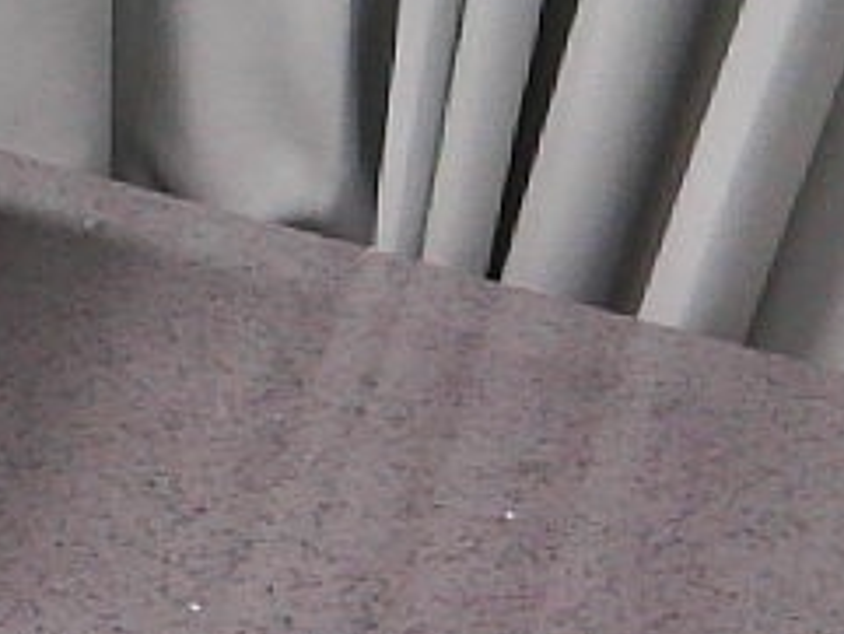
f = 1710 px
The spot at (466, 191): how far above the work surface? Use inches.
approximately 1.2 inches

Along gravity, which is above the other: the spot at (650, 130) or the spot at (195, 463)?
the spot at (650, 130)

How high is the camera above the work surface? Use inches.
approximately 11.1 inches

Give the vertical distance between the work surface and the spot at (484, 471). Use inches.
approximately 0.0 inches

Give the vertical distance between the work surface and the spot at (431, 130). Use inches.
approximately 2.0 inches

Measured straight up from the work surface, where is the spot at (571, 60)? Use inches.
approximately 3.5 inches

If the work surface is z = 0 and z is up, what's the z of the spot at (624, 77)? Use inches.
approximately 3.5 inches

